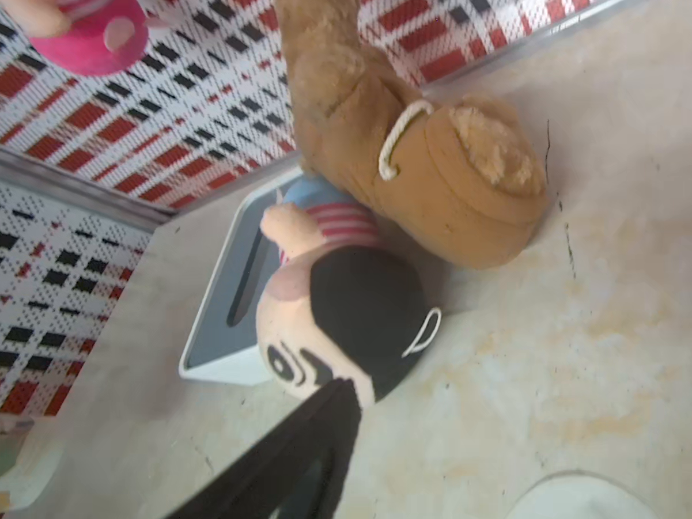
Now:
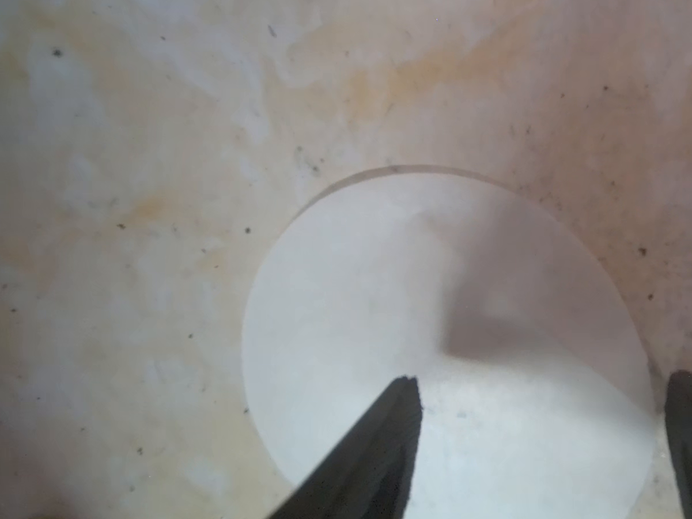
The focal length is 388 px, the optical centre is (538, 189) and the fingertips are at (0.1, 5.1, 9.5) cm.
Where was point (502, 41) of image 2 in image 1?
[634, 416]
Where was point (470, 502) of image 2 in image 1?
out of view
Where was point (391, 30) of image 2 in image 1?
[587, 403]
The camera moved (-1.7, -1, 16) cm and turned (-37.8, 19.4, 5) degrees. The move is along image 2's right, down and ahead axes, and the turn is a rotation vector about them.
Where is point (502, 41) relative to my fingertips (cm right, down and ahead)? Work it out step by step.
Match in image 1: (634, 416)
Lens distortion: small, but non-square pixels can throw off triangulation
Depth: about 9.8 cm
Right of the camera: about -0.9 cm
Down from the camera: about -3.5 cm
From the fingertips = (right, down, depth) - fingertips = (-0.9, -3.5, 9.8) - (0.1, 5.1, 9.5) = (-1.0, -8.6, 0.3) cm
Between the fingers? no
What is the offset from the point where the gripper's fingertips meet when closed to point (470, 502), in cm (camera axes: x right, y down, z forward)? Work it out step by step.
Match in image 1: out of view, so can't triangulate
Depth: about 11.9 cm
Right of the camera: about -2.1 cm
Down from the camera: about 9.0 cm
From the fingertips = (right, down, depth) - fingertips = (-2.1, 9.0, 11.9) - (0.1, 5.1, 9.5) = (-2.2, 3.9, 2.4) cm
Between the fingers? no
